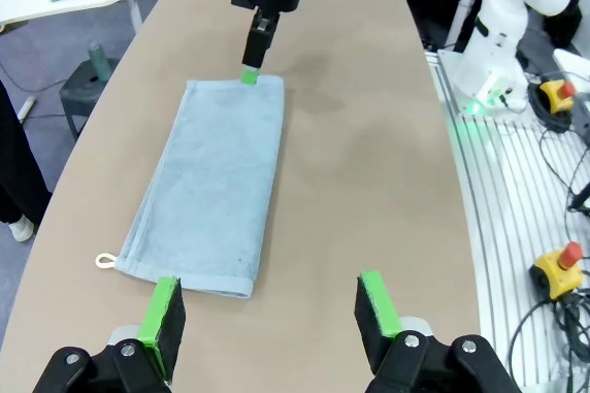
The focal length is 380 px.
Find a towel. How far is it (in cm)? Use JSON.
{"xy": [198, 227], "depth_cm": 47.0}
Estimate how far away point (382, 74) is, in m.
0.633
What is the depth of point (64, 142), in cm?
172.7
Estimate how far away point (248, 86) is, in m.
0.613
